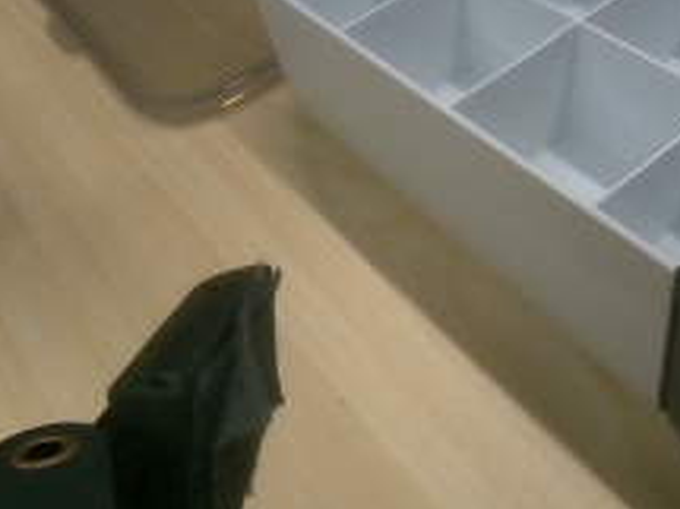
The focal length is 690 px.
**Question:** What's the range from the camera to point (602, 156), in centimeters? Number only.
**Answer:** 26.4

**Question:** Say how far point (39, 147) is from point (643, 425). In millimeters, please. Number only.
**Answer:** 288

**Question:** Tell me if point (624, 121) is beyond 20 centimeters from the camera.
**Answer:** Yes.

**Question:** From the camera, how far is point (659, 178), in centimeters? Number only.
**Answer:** 20.4

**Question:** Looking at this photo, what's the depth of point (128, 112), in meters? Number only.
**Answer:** 0.341

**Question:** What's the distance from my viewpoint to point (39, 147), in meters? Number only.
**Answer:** 0.337

